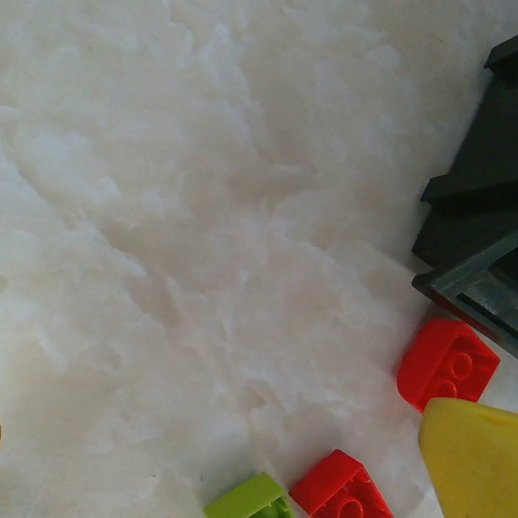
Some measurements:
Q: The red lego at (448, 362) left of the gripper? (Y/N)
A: N
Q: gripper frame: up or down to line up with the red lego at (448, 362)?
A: down
